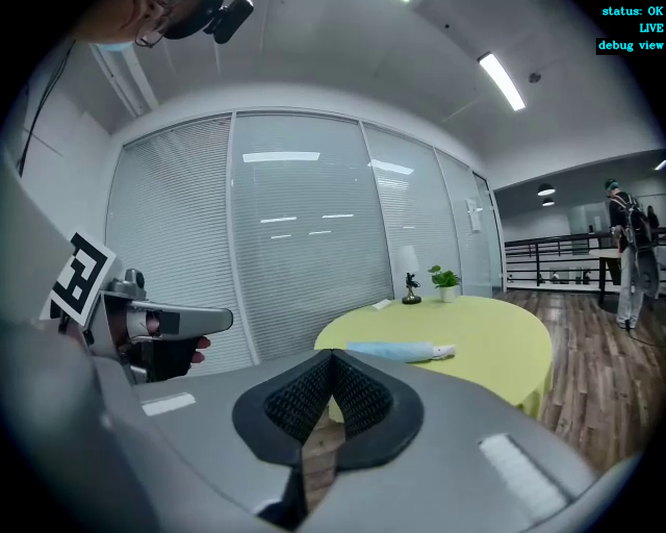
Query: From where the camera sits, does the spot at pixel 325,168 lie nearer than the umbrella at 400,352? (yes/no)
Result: no
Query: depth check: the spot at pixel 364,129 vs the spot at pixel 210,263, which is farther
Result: That's the spot at pixel 364,129.
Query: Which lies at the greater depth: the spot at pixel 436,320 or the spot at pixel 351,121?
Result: The spot at pixel 351,121, it's more distant.
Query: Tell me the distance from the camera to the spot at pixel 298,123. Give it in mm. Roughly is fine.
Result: Depth: 991 mm.
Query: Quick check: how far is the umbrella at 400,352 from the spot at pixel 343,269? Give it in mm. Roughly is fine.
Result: I'd say 728 mm.
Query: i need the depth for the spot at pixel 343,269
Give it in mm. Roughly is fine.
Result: It's roughly 1090 mm from the lens.
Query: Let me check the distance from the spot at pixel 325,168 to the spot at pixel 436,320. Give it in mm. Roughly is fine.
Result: approx 1206 mm
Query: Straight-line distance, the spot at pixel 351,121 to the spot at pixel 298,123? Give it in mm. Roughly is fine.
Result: Roughly 522 mm in a straight line.
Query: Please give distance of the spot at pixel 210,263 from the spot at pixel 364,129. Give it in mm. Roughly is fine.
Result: approx 1701 mm
